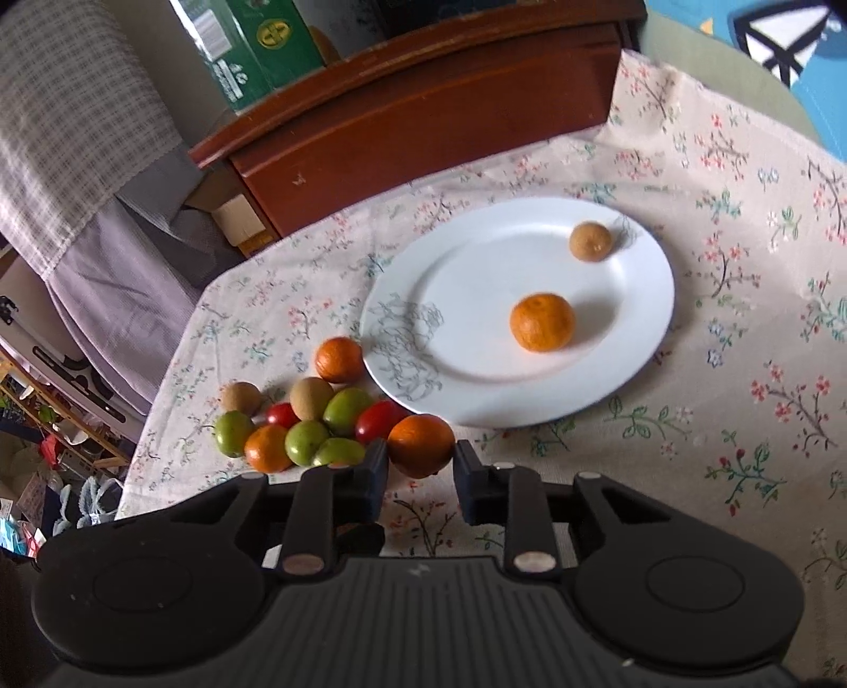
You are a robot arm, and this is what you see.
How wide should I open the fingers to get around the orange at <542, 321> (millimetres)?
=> About 35 millimetres across.
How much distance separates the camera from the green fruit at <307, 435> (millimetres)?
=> The camera is 212 millimetres from the green fruit at <307, 435>.
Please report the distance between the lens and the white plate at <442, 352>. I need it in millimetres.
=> That's 243 millimetres.
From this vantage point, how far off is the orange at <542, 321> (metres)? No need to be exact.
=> Around 0.19 metres.
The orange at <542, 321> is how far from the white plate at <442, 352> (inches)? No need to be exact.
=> 3 inches
